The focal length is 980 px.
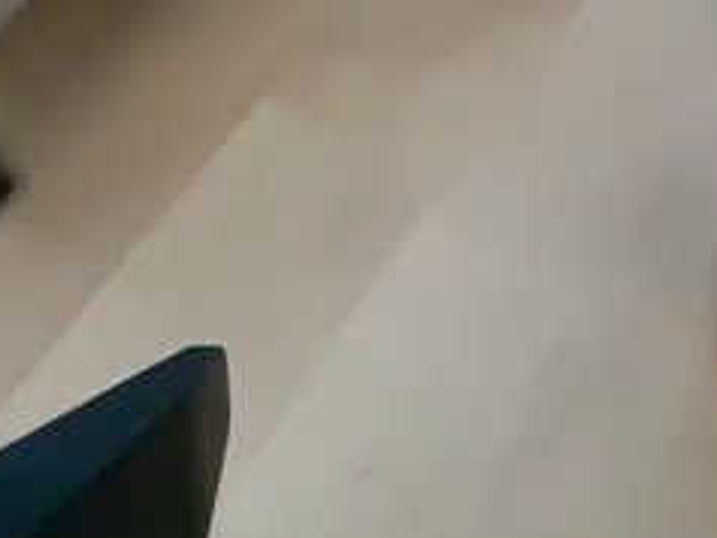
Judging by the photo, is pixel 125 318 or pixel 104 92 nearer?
pixel 125 318

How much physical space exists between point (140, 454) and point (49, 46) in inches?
6.81

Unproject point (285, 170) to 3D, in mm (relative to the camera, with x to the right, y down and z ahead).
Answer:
(-15, -21, 205)

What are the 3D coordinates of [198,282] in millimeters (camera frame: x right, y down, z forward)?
(-32, 2, 200)

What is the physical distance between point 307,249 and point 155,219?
35 millimetres

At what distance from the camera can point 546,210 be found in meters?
0.188

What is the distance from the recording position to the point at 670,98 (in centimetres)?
19.1

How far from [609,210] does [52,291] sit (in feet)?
0.375

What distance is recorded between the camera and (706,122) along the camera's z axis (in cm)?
18.8

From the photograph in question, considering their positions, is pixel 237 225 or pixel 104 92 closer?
pixel 237 225

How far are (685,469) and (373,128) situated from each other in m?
0.091

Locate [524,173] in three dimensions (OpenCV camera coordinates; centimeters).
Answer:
(3.3, -1.9, 19.3)

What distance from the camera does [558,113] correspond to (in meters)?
0.196

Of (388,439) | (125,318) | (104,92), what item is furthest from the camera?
(104,92)

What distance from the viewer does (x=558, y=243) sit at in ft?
0.608

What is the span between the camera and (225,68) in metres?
0.219

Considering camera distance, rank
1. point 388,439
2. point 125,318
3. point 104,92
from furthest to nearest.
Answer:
point 104,92, point 125,318, point 388,439

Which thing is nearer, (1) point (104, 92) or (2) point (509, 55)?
(2) point (509, 55)

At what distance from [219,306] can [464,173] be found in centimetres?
5.5

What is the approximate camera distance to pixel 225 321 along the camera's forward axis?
0.642 ft

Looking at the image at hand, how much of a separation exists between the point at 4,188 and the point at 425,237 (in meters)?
0.093

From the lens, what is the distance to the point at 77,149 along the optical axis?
8.67 inches

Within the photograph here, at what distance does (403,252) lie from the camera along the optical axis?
19.2 centimetres
